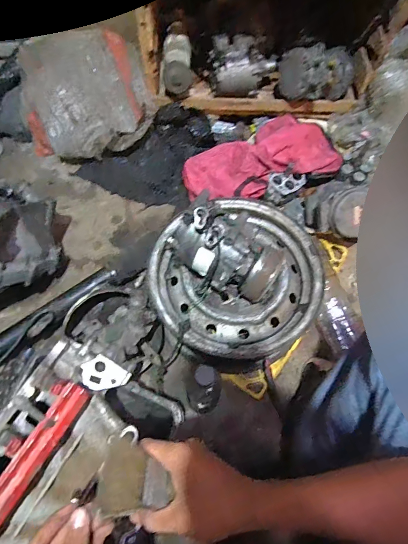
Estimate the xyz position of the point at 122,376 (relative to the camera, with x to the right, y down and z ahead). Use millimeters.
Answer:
(-139, 179, 601)

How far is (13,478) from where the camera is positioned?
469mm

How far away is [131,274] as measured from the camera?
794mm

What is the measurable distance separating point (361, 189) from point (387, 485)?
23.52 inches

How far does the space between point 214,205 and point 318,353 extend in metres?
0.414

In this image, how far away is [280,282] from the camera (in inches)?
27.33

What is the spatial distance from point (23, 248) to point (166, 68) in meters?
0.576

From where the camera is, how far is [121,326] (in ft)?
2.103

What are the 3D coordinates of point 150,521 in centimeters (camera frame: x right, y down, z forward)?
(-5.2, 24.0, 33.8)

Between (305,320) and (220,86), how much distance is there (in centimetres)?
63.6

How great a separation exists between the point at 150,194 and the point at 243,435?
2.088 feet

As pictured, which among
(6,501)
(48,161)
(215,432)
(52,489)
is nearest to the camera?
(6,501)

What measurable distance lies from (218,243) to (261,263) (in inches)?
3.57

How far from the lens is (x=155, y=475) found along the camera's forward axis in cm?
35.5

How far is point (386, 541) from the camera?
296mm

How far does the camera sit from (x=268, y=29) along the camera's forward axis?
0.924m

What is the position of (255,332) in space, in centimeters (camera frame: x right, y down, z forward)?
(9.9, 11.7, 67.3)

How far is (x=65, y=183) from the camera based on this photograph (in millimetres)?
965

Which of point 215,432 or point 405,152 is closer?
point 215,432

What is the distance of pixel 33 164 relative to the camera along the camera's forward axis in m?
1.022

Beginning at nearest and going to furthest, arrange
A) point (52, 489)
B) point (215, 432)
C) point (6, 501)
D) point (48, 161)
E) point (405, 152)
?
point (6, 501)
point (52, 489)
point (215, 432)
point (405, 152)
point (48, 161)

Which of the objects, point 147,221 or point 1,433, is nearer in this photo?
point 1,433

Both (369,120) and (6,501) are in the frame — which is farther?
(369,120)
